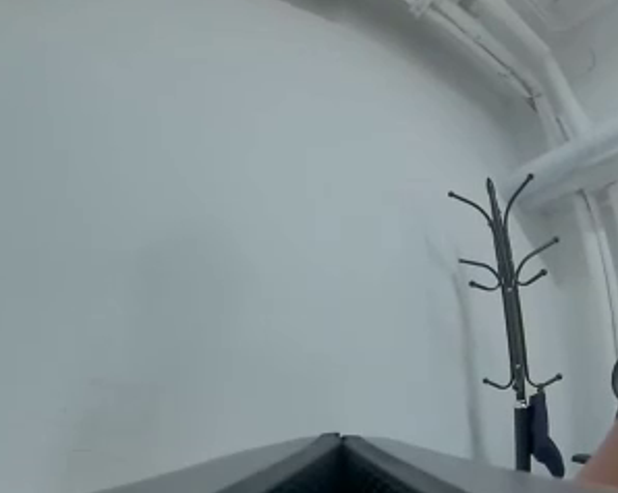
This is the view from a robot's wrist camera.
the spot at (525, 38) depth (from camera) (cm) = 136.1
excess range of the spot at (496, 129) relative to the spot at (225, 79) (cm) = 80.0
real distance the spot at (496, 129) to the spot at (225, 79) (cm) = 170.5
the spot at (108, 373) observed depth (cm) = 59.0
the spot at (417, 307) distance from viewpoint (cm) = 102.9
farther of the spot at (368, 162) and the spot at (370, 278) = spot at (368, 162)
